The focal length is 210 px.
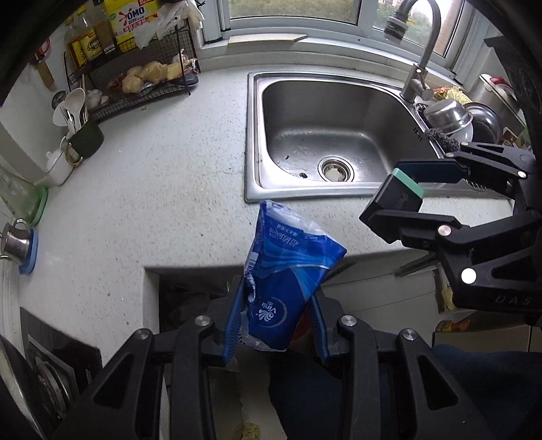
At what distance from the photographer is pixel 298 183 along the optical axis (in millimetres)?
299

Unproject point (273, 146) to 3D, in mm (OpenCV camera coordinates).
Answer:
(-2, -232, 563)

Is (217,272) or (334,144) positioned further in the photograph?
(334,144)

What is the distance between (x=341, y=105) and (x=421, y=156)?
0.28m

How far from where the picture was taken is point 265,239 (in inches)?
3.96

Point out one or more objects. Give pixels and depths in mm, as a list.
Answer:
- steel sink (325, 135): 600 mm
- speckled counter (169, 169): 318 mm
- tall faucet (416, 81): 339 mm
- crumpled blue tissue wrapper (284, 271): 98 mm

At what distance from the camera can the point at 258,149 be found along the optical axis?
0.33 meters

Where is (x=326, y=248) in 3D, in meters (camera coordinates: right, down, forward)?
(0.026, 0.010, 0.100)

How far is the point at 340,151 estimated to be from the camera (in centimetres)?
57.9

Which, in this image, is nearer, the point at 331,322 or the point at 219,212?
the point at 331,322

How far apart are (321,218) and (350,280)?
0.83 m

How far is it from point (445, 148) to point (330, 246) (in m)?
0.47

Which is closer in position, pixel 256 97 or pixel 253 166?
pixel 253 166

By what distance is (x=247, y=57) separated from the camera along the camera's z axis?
1.468ft

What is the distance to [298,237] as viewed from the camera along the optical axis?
0.10 metres

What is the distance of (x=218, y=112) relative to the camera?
0.38m

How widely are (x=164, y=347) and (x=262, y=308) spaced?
5.1cm

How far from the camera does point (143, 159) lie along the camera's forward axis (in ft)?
1.09
